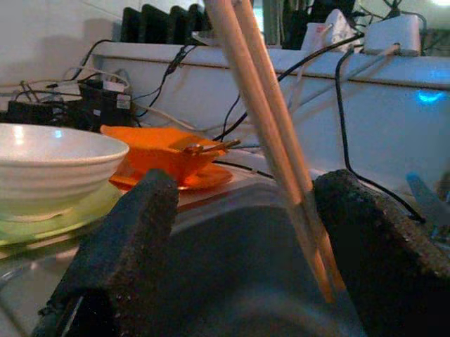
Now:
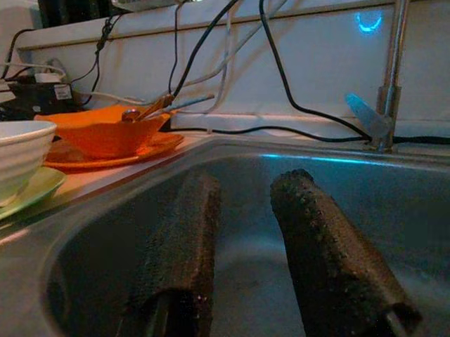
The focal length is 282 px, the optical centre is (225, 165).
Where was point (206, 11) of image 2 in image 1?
[279, 60]
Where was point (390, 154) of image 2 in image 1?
[444, 244]
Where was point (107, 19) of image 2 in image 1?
[182, 46]
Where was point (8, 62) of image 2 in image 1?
[83, 65]
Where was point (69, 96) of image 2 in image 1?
[128, 107]
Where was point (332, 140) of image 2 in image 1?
hidden
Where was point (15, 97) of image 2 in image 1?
[81, 98]
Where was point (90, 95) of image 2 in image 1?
[146, 110]
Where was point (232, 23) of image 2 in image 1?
[302, 75]
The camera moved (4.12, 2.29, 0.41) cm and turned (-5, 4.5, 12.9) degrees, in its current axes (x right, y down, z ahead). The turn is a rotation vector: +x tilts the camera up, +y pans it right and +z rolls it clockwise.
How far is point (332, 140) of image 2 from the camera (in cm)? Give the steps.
In image 1: hidden, so can't triangulate
Depth by eye ≈ 46.3 cm
